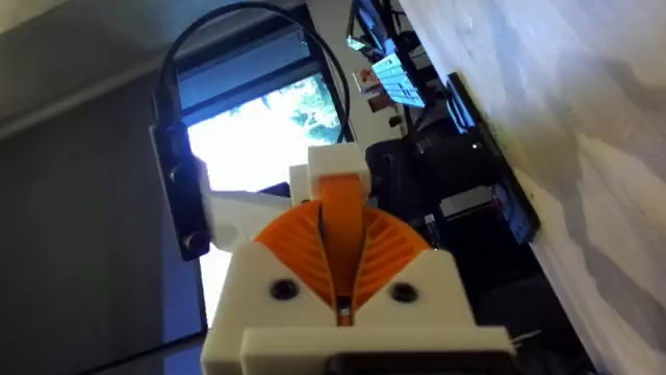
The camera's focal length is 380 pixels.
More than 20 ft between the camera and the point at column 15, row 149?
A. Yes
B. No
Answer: B
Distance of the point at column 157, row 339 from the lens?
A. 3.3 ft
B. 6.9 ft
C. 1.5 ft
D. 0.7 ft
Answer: B
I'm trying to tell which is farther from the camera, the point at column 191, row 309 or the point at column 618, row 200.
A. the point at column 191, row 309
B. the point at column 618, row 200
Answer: A
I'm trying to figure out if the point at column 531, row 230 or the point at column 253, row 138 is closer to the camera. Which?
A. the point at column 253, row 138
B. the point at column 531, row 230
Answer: B
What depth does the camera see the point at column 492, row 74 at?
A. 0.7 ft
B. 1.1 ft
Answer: B
